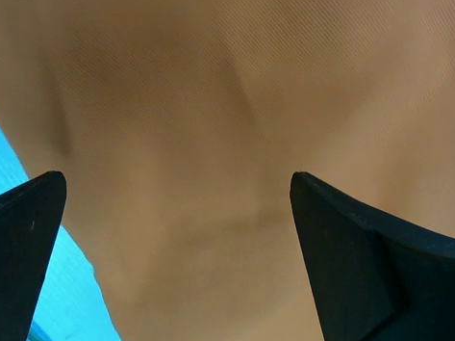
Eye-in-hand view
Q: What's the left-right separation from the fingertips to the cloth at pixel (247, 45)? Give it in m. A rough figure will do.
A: Right 0.03 m.
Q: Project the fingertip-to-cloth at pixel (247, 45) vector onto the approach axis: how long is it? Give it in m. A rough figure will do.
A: 0.06 m.
